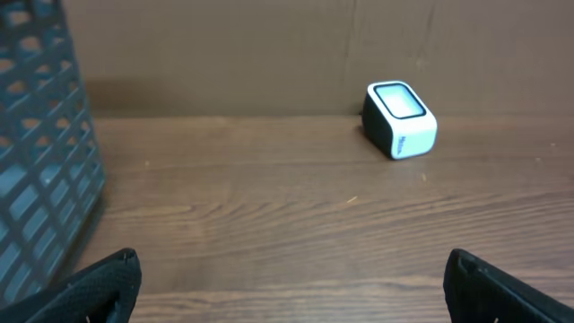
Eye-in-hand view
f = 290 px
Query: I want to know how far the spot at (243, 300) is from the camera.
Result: 0.284 meters.
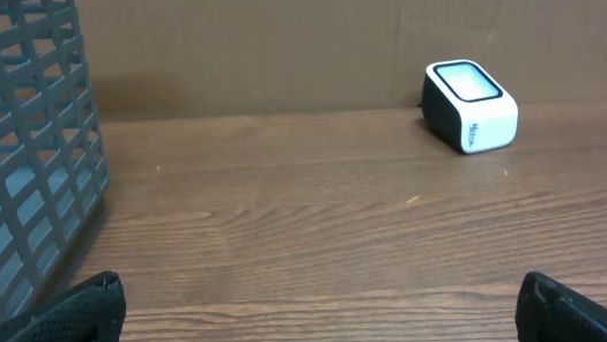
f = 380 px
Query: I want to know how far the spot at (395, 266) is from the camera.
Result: 0.326 meters.
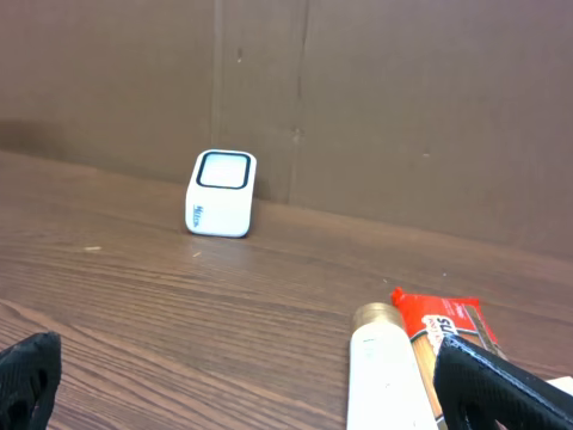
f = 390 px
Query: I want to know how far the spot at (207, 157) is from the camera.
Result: 0.573 meters.
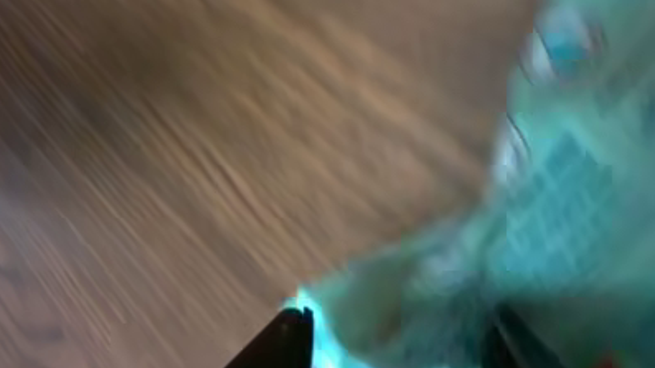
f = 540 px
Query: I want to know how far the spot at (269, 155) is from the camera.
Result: 0.154 meters.
